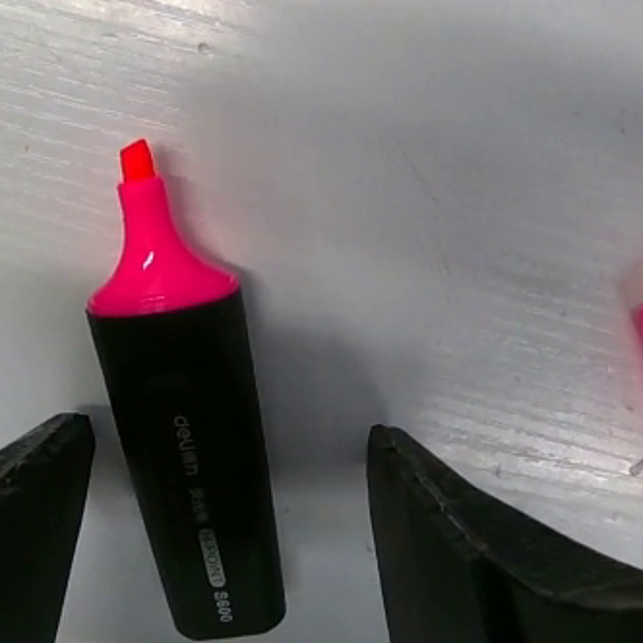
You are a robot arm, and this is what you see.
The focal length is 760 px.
- Give me the fingertip distance to the highlighter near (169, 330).
- 1.2 inches
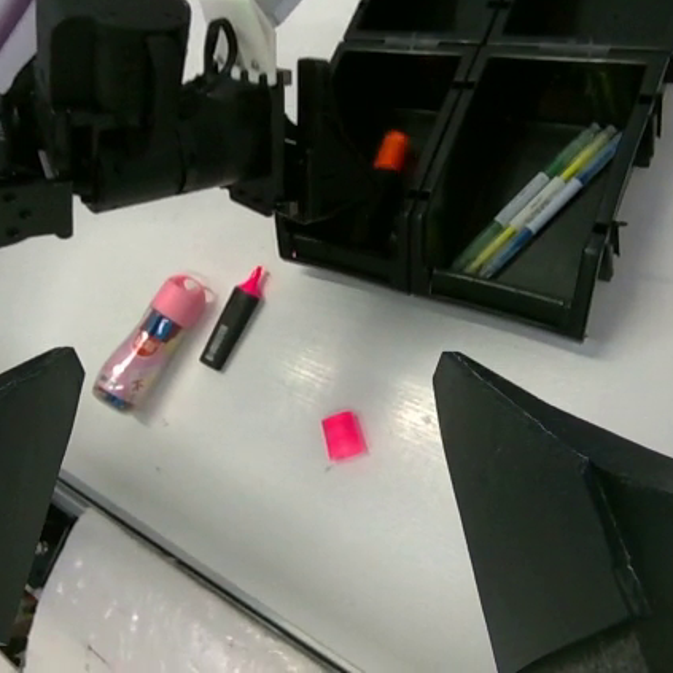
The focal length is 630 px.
- Give me the fingertip distance to the pink square.
- 12.9 inches
